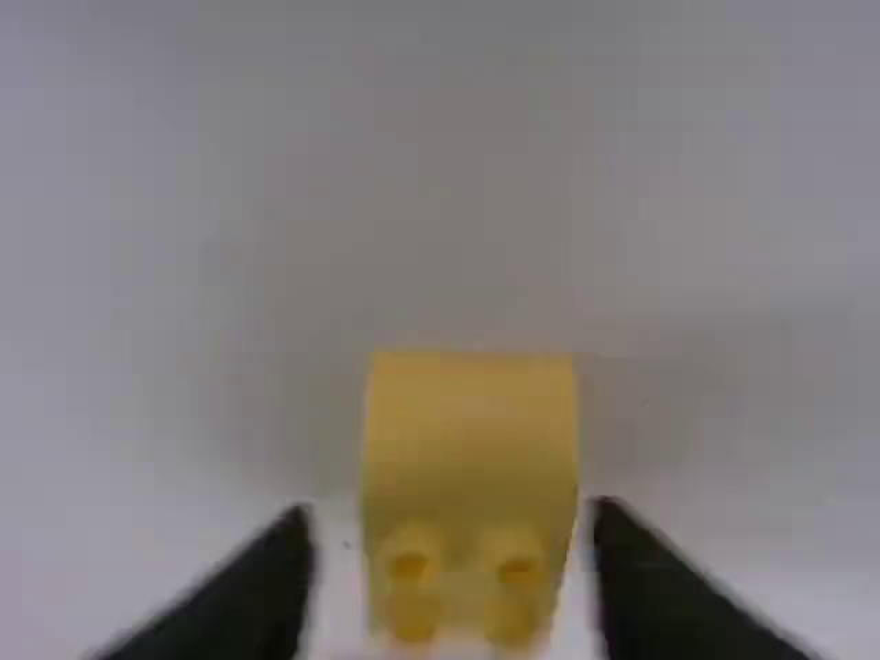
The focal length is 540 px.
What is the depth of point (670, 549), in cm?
7.4
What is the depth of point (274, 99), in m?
0.070
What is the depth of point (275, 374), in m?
0.094
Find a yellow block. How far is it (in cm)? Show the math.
Position in the image: (468, 469)
Endpoints: (360, 504), (578, 504)
Size in pixels = 578 - 360 = 218 px
Physical size: about 3.1 cm
Depth = focal length * physical size / size in pixels = 540 * 3.1 / 218 = 7.7 cm
